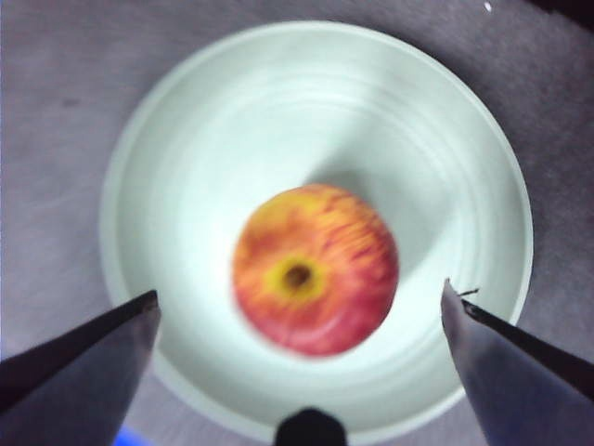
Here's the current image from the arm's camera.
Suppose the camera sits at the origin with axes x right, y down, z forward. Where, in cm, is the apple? (0.5, 1.2, 15.1)
